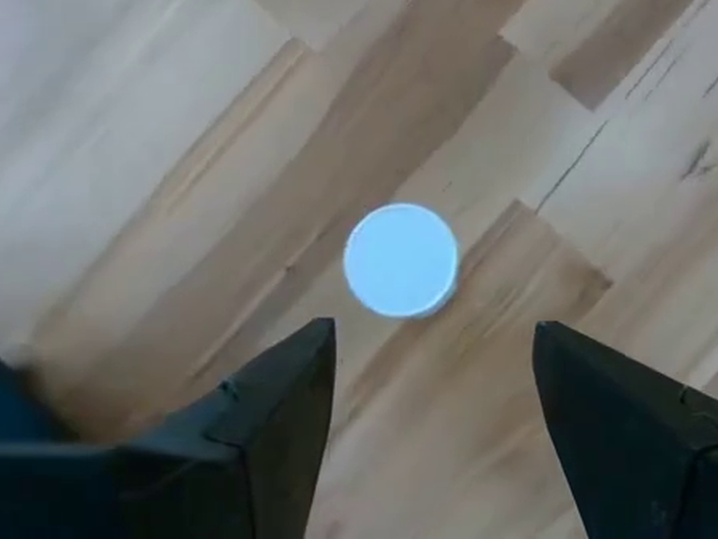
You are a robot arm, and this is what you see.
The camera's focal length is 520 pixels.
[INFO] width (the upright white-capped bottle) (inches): 1.1
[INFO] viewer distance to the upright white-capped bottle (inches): 4.8
